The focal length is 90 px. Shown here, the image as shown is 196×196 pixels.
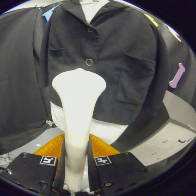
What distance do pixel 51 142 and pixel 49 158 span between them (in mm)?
44

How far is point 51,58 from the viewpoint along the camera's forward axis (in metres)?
0.22

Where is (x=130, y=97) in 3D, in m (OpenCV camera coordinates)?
(0.086, -0.001, 0.219)

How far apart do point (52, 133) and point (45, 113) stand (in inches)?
13.99

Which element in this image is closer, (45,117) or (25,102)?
(25,102)

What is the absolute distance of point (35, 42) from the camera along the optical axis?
48.9 cm

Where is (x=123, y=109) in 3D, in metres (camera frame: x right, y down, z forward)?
(0.073, 0.036, 0.240)

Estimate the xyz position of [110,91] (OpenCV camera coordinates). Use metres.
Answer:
(0.034, -0.019, 0.231)

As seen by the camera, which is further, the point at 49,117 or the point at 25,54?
the point at 49,117

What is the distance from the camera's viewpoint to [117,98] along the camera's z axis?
0.23 m

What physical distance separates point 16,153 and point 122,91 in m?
1.43

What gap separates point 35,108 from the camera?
0.82 metres

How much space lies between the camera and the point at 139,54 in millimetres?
174

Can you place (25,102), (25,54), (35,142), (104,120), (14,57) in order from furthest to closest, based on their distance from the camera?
(35,142) > (25,102) > (25,54) > (14,57) > (104,120)

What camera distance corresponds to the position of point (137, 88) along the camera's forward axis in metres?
0.21

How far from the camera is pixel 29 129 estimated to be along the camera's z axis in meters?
0.85

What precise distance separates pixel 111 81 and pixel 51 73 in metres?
0.19

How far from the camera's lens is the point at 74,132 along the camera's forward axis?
0.11 metres

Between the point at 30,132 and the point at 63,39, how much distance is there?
135.3 centimetres

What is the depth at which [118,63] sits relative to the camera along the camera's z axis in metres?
0.20

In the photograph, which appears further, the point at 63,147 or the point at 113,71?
the point at 113,71

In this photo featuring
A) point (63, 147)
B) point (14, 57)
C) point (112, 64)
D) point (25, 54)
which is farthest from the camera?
point (25, 54)

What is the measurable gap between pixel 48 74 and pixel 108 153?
31.7cm
